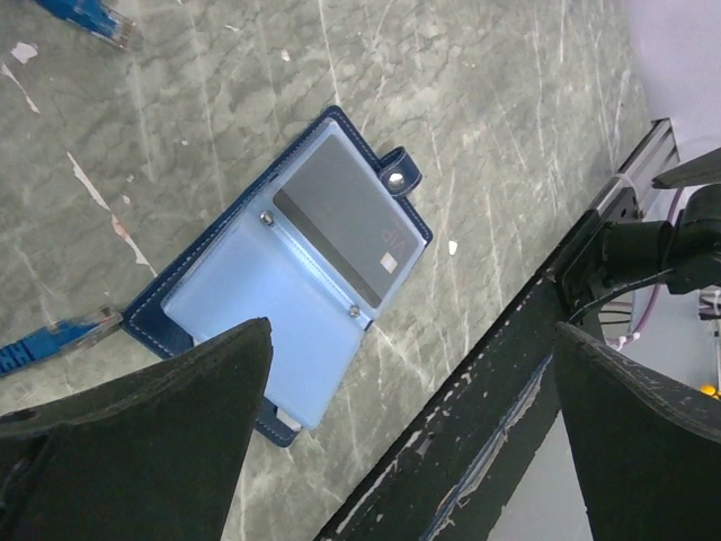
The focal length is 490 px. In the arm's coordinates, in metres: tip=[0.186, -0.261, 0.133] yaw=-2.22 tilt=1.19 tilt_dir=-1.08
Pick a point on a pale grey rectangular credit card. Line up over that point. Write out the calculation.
Pale grey rectangular credit card: at (334, 200)
Where the gripper would land: (235, 328)
Error right in the image ≈ 0.042 m
Error up in the image ≈ 0.068 m
Image right, in the arm's axes = (cos(yaw), sin(yaw)) = (cos(-2.22), sin(-2.22)) = (-0.605, -0.797)
Image up, in the arm's axes = (-sin(yaw), cos(yaw)) = (0.797, -0.605)
Move = error right * image right + error up * image up = 0.042 * (-0.605, -0.797) + 0.068 * (0.797, -0.605) = (0.029, -0.075) m
New position = tip + move = (0.186, -0.261) + (0.029, -0.075) = (0.215, -0.336) m
Length of the move = sqrt(0.029^2 + (-0.075)^2) = 0.080 m
Lined up before the move (within 0.02 m)? 0.080 >= 0.02, so no
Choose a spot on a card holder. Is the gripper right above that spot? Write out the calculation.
Card holder: at (303, 258)
Where the gripper would land: (235, 328)
Error right in the image ≈ 0.027 m
Error up in the image ≈ 0.036 m
Image right, in the arm's axes = (cos(yaw), sin(yaw)) = (cos(-2.22), sin(-2.22)) = (-0.605, -0.797)
Image up, in the arm's axes = (-sin(yaw), cos(yaw)) = (0.797, -0.605)
Move = error right * image right + error up * image up = 0.027 * (-0.605, -0.797) + 0.036 * (0.797, -0.605) = (0.012, -0.043) m
New position = tip + move = (0.186, -0.261) + (0.012, -0.043) = (0.198, -0.304) m
Length of the move = sqrt(0.012^2 + (-0.043)^2) = 0.045 m
Lined up (within 0.02 m)? 0.045 >= 0.02, so no
